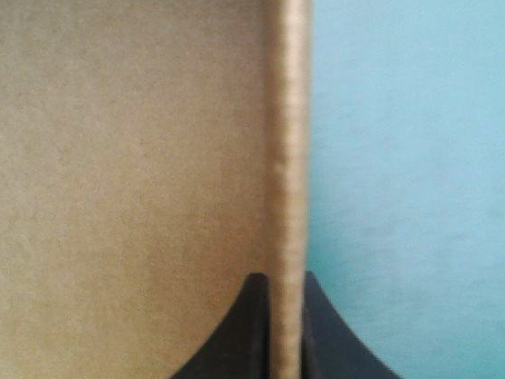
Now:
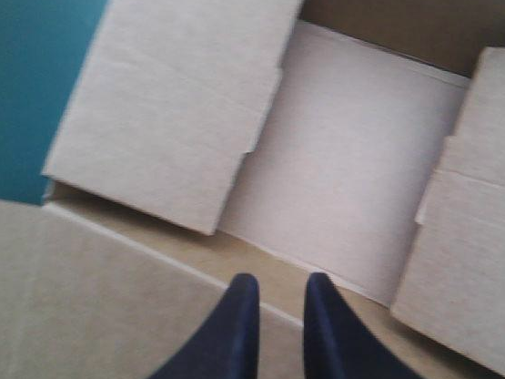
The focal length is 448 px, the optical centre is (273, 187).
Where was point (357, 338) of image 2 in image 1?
on the gripper
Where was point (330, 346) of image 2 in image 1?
on the gripper
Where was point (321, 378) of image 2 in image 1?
on the gripper
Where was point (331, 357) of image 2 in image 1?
on the gripper
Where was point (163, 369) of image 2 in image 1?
on the gripper
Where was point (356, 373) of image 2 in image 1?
on the gripper
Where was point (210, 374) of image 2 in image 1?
on the gripper
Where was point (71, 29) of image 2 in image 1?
out of view
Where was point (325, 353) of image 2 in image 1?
on the gripper
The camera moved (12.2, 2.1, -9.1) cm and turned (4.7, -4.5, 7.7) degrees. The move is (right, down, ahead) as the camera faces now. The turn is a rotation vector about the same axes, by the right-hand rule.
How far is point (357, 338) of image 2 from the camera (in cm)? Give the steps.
In image 1: it moves with the camera, so can't triangulate
Estimated depth ≈ 8.6 cm
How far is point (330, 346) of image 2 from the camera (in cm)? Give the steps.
In image 1: it moves with the camera, so can't triangulate
Estimated depth ≈ 8.3 cm
